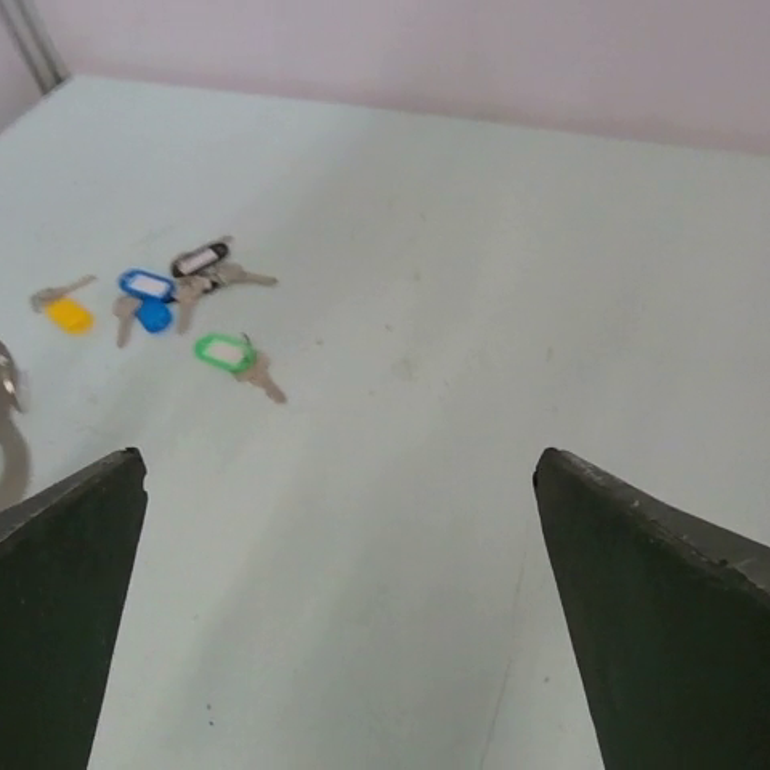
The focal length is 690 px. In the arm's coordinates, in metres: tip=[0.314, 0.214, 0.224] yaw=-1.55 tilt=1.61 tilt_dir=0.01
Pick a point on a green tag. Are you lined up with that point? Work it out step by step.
Green tag: pixel (225, 352)
Going straight down, the gripper lands at: (436, 735)
Gap right in the picture ≈ -0.120 m
Gap up in the picture ≈ 0.243 m
Picture right, in the arm's axes = (cos(yaw), sin(yaw)) = (cos(-1.55), sin(-1.55)) = (0.021, -1.000)
Picture up, in the arm's axes = (-sin(yaw), cos(yaw)) = (1.000, 0.021)
Move = gap right * picture right + gap up * picture up = -0.120 * (0.021, -1.000) + 0.243 * (1.000, 0.021) = (0.240, 0.125) m
Target = tip + move = (0.314, 0.214) + (0.240, 0.125) = (0.554, 0.339) m
Length of the move = sqrt(0.240^2 + 0.125^2) = 0.271 m
Lined up (within 0.02 m)? 0.271 >= 0.02, so no
